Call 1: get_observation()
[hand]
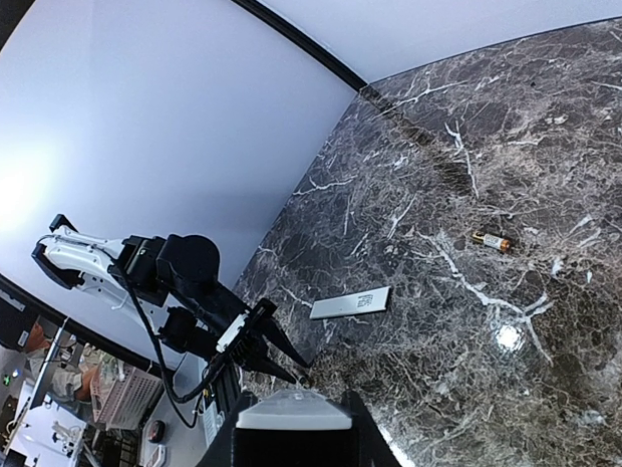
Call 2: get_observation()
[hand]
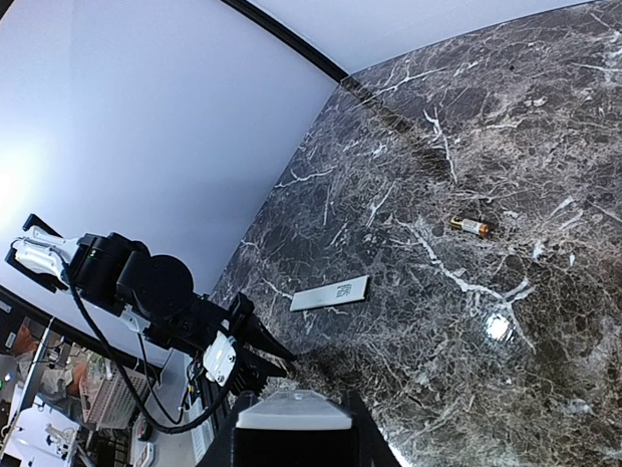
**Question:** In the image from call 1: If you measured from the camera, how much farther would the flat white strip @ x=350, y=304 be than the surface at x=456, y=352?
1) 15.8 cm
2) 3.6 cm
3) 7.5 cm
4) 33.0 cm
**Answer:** 1) 15.8 cm

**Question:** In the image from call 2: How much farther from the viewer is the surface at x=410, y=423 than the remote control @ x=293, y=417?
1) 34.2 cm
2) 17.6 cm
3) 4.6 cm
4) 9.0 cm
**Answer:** 2) 17.6 cm

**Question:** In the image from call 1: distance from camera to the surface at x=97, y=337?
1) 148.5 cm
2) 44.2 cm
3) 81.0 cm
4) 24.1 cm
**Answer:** 3) 81.0 cm

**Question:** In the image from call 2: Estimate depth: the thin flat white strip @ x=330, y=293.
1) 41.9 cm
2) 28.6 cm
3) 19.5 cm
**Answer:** 1) 41.9 cm

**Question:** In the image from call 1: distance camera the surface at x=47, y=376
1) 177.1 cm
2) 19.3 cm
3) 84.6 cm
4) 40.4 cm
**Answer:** 3) 84.6 cm

